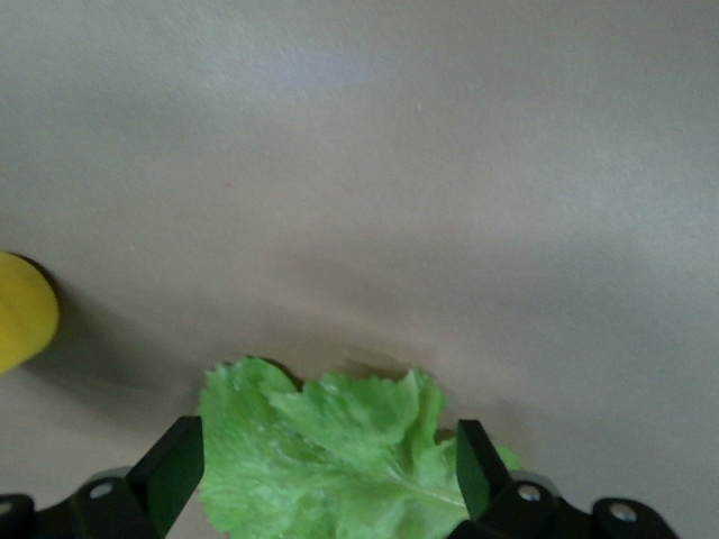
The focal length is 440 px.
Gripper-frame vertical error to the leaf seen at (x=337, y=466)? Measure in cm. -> down: 2.6
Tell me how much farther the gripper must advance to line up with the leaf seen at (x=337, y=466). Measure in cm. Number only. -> 1.8
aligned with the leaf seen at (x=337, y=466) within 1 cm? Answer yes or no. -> No
